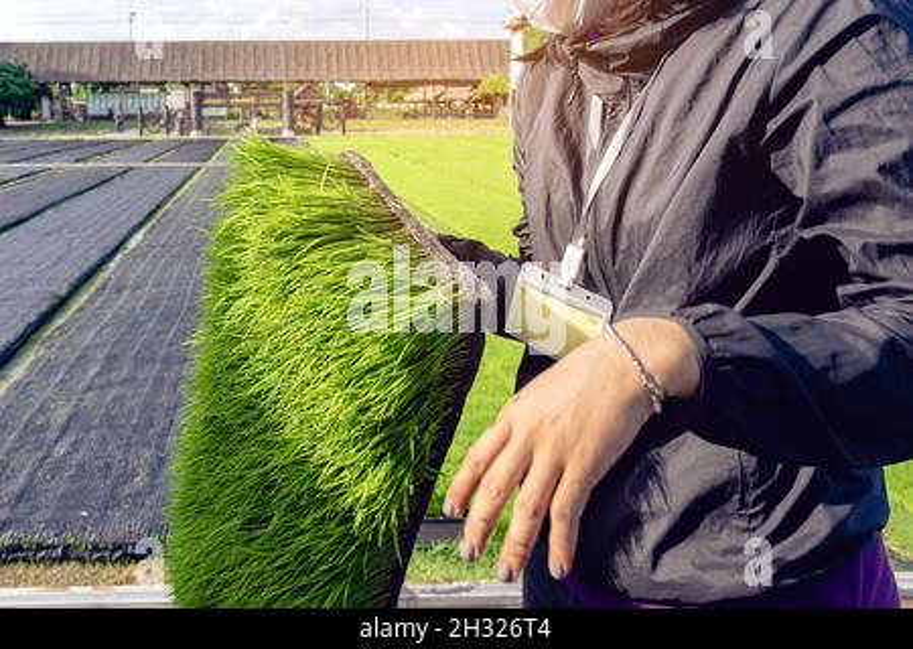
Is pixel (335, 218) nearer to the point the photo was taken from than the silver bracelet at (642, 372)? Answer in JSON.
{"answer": false}
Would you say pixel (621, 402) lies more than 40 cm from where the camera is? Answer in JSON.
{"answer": true}
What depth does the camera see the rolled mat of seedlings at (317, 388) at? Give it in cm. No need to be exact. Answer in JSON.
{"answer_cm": 130}
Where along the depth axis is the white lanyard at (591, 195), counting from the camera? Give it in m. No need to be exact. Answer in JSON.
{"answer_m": 1.30}
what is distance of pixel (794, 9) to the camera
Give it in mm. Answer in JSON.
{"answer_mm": 1192}
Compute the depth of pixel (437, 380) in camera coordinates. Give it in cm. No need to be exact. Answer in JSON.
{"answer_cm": 123}
